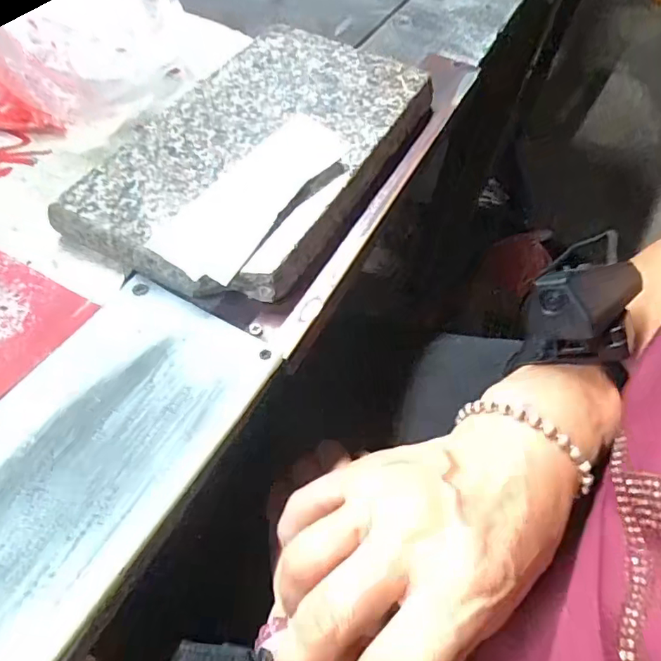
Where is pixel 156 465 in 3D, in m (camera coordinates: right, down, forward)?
(-0.075, 0.058, 0.228)

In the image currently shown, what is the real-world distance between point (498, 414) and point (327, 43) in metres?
0.315

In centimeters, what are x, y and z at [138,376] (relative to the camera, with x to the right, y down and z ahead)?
(-9.0, 2.2, 25.0)

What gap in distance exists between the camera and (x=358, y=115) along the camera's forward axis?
348 mm

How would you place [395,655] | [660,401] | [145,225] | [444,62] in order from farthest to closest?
[444,62] > [145,225] > [660,401] > [395,655]

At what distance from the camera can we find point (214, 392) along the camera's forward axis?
24.7 centimetres

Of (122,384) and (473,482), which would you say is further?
(122,384)

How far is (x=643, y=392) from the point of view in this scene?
234mm

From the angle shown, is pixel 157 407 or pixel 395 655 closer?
pixel 395 655

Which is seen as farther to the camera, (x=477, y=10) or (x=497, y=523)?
(x=477, y=10)

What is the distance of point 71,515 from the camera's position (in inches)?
8.38

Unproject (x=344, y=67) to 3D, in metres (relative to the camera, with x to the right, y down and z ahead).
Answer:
(0.010, -0.190, 0.383)

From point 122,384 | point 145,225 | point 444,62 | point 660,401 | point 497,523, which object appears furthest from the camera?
point 444,62

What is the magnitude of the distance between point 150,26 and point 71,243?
230 mm

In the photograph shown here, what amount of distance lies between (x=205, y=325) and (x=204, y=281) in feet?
0.073

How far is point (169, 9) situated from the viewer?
41.0 cm

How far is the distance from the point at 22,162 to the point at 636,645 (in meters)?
0.404

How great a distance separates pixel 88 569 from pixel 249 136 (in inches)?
9.99

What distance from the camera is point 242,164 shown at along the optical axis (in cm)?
32.0

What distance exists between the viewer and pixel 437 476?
20.5cm

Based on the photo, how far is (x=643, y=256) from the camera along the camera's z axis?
333 mm

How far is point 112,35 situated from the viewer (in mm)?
441

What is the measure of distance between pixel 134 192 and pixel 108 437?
142mm
